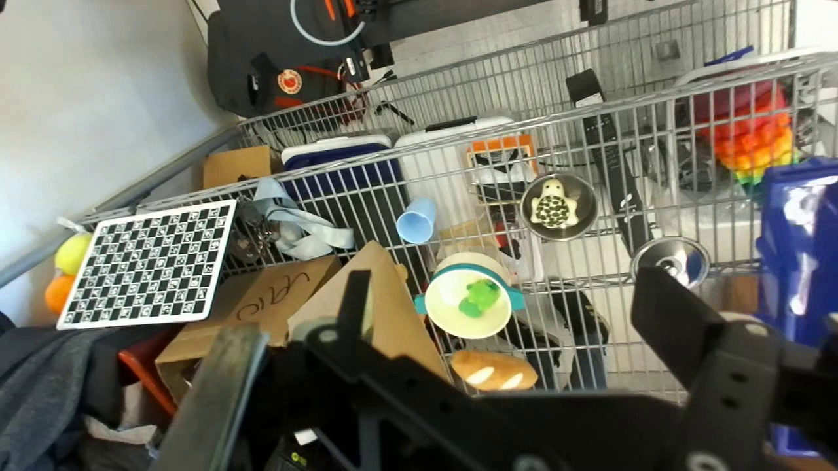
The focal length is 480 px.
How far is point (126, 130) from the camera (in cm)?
112.2
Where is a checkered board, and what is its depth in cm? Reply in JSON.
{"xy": [147, 265], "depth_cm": 78.0}
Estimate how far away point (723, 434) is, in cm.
7.4
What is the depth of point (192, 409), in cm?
8.6
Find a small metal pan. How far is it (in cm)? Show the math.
Location: (584, 203)
Endpoints: (524, 218), (595, 195)
Span in pixels = sqrt((595 - 524)**2 + (218 - 195)**2) = 75 px
True span ~ 9.3 cm
Distance from the camera = focal length * true span / span in pixels = 480 * 9.3 / 75 = 59.5 cm
